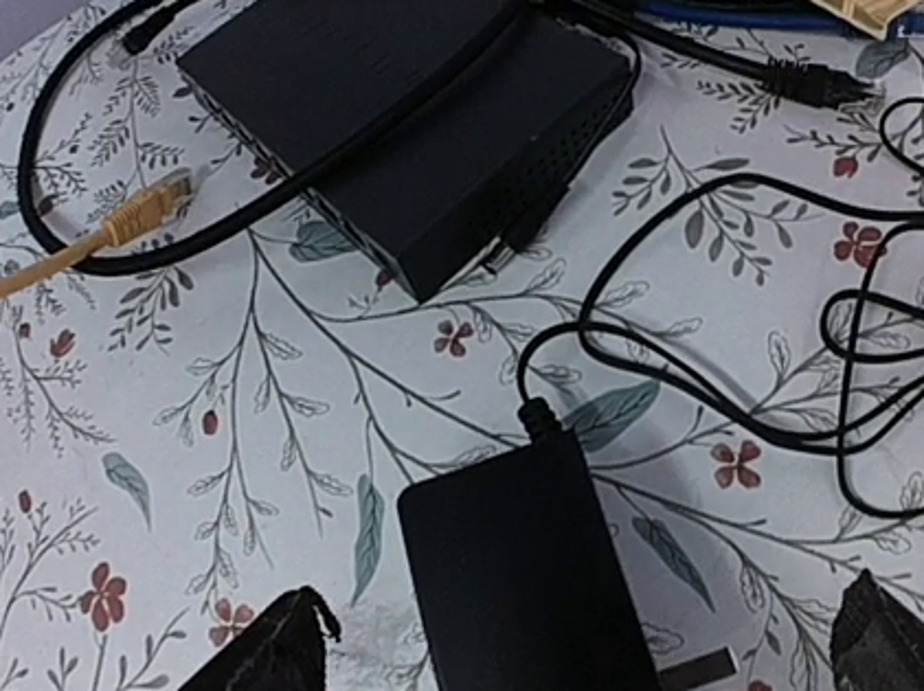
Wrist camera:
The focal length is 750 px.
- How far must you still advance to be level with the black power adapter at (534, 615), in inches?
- around 1.2 in
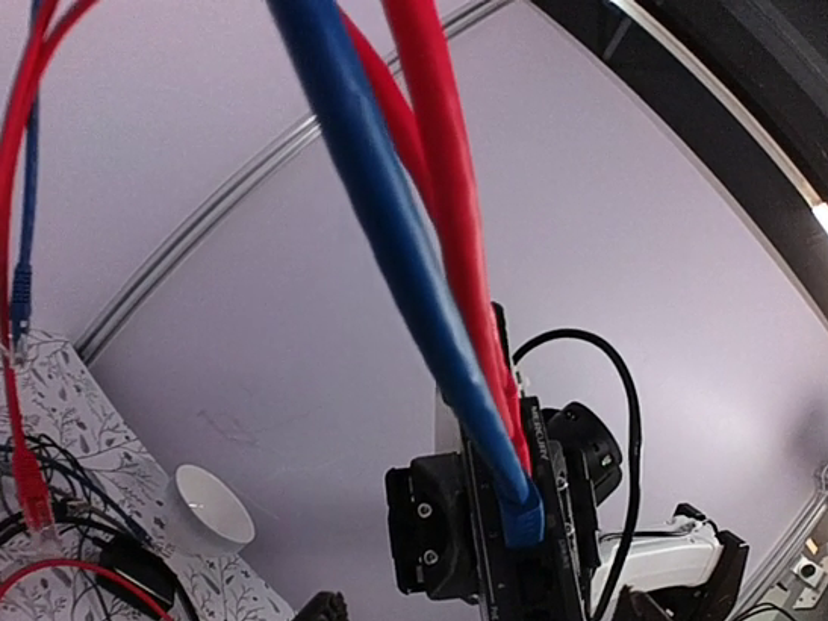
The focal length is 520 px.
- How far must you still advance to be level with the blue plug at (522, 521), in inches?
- around 0.9 in
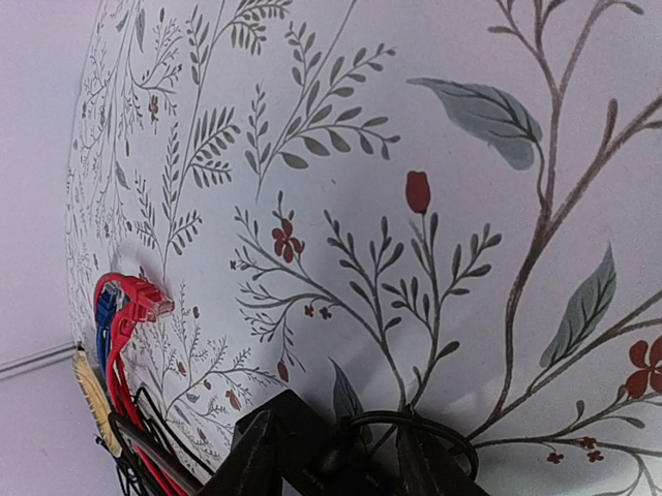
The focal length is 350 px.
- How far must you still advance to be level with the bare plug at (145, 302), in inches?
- around 3.3 in
